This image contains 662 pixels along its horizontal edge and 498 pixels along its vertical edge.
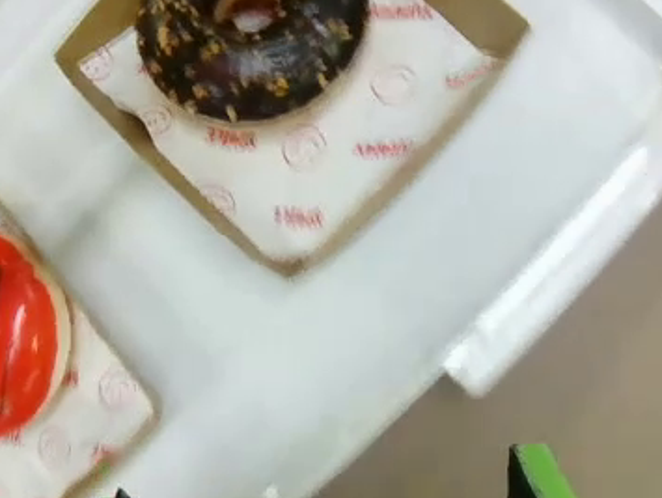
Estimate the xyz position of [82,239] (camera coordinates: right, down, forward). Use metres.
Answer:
(-0.105, -0.004, 0.273)

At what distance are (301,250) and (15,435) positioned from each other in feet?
0.479

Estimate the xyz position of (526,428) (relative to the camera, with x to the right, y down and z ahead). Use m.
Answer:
(0.078, 0.069, 0.252)

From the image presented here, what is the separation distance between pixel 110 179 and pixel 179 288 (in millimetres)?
56

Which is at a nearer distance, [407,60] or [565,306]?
[565,306]

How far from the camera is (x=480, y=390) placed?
0.256 meters

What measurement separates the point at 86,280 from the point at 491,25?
194 millimetres

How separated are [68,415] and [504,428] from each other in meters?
0.177

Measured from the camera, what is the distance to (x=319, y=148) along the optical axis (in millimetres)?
263

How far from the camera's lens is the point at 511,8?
0.236m

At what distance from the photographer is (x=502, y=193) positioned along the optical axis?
0.255 m

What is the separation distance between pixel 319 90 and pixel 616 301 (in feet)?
0.463

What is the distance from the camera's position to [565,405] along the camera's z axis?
0.252m

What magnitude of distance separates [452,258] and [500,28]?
0.090 m

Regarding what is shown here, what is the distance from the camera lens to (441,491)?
0.254 meters

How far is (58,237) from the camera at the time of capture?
0.902 feet

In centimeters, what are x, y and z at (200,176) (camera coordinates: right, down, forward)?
(-5.1, -2.9, 26.3)

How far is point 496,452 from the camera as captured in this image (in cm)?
25.3

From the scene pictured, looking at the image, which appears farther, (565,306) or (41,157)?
(41,157)

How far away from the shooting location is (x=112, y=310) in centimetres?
26.8
